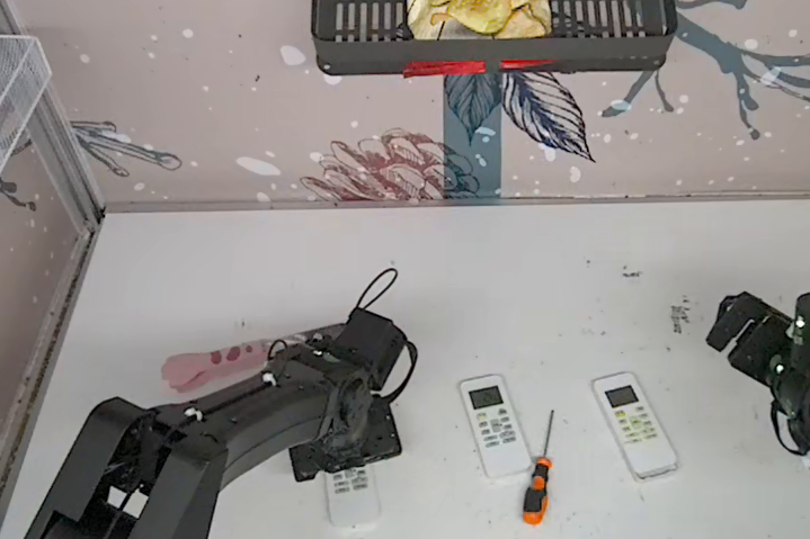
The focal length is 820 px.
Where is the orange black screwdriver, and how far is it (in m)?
(534, 499), 0.916 m
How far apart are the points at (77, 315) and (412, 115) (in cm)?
54.2
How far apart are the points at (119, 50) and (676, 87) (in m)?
0.76
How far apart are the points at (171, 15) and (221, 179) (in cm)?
28.0
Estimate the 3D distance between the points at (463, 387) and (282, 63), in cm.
49.6
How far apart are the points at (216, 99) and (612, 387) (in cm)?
66.8
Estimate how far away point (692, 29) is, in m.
1.07
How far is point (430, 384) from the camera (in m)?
1.01
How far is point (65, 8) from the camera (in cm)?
102.4
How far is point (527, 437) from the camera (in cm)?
97.6
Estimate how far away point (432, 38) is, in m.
0.90
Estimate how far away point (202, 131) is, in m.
1.17
